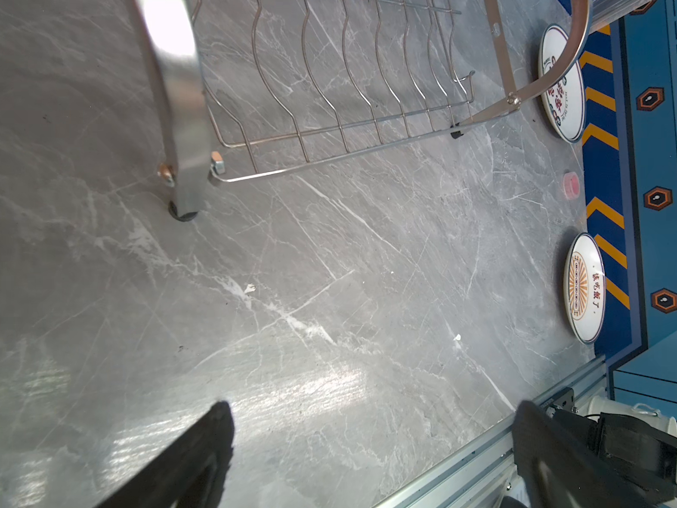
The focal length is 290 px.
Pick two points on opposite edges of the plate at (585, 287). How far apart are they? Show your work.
True span: about 19.8 cm
Edge pixels: (583, 341), (586, 233)
Apparent span = sqrt((586 - 583)^2 + (341 - 233)^2) = 108 px
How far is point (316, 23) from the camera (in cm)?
25.5
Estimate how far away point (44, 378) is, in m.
0.150
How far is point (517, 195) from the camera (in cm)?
45.7
